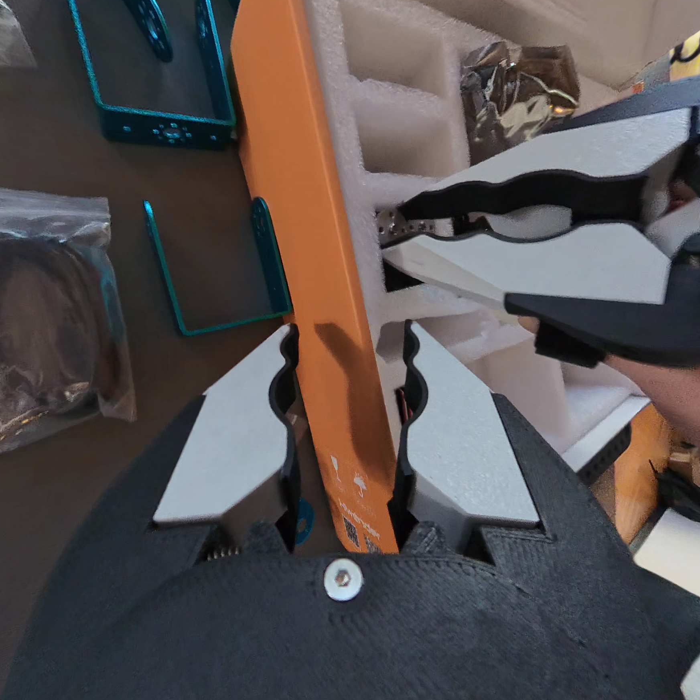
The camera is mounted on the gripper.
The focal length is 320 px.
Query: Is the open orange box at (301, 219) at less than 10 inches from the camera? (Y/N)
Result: Y
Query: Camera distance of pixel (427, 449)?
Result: 75 millimetres
